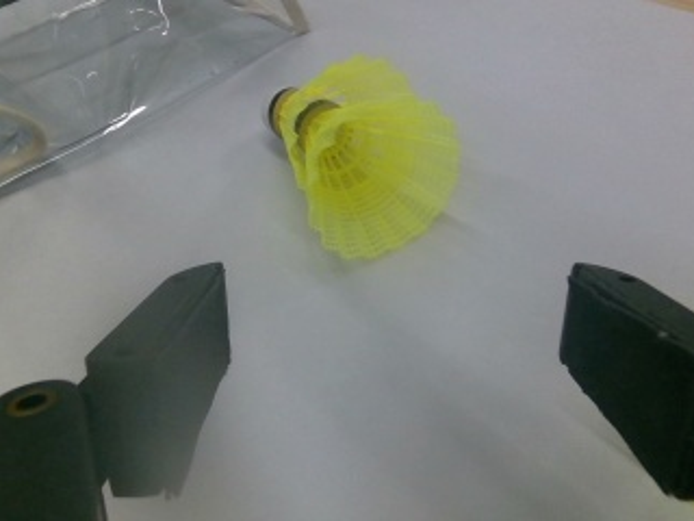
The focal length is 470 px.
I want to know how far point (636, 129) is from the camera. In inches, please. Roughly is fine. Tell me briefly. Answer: It's about 9in away.
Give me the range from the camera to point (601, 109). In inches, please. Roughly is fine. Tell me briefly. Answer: Estimated at 9in.
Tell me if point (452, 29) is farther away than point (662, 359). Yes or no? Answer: Yes.
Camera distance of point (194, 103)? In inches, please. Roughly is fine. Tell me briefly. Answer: The depth is 11in.
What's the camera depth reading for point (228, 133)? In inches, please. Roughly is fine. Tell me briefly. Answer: Estimated at 10in.
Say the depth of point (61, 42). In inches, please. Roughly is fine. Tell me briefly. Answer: Depth: 14in.
